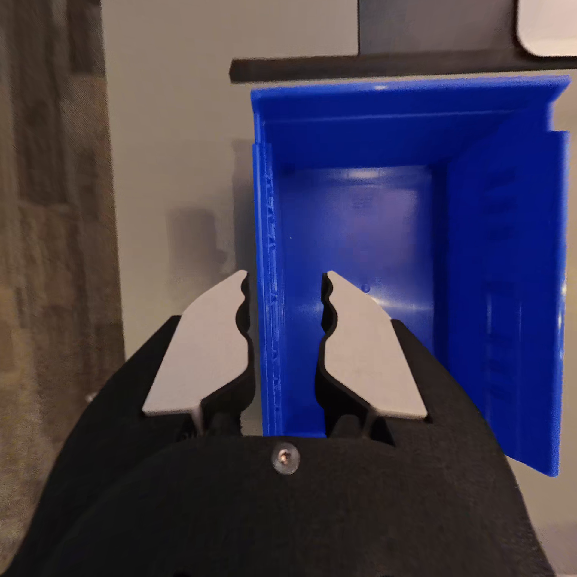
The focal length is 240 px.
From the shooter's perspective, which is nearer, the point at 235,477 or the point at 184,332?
the point at 235,477

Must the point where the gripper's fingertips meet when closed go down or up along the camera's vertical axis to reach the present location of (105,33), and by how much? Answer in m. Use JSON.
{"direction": "up", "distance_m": 0.262}

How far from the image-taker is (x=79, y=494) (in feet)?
0.154

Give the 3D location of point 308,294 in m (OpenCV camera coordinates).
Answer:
(0.023, 0.007, 0.270)

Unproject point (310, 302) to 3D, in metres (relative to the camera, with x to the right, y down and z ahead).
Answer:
(0.025, 0.015, 0.271)

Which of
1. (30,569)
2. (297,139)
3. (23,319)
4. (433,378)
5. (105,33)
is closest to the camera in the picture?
(30,569)

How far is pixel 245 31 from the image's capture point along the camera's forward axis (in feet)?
0.841

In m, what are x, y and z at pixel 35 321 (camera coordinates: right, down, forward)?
(-1.056, 0.138, 1.008)

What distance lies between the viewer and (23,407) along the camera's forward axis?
103.1 centimetres

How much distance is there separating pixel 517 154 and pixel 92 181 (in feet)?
4.243

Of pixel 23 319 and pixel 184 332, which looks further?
pixel 23 319

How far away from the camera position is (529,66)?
25.6 cm

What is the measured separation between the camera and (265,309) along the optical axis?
172 millimetres

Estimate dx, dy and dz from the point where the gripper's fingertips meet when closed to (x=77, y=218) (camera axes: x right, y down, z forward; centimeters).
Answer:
(-85.7, -27.5, 84.1)

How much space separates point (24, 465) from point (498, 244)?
175.4 centimetres

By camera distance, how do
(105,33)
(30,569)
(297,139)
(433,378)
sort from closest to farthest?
1. (30,569)
2. (433,378)
3. (297,139)
4. (105,33)

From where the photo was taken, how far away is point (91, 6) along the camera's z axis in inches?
37.26

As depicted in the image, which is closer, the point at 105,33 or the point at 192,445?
the point at 192,445

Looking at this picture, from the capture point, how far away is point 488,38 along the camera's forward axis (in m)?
0.255

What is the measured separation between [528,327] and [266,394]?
0.681ft

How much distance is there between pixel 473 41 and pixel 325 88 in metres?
0.232

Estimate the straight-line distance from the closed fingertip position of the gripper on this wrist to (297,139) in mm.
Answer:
138

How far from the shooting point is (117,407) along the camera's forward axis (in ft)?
0.201

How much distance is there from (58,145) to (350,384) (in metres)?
1.437

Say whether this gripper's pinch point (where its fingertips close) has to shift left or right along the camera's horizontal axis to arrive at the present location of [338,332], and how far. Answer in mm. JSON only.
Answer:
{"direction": "right", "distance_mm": 19}

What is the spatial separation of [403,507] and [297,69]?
0.347 metres

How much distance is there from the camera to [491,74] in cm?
25.7
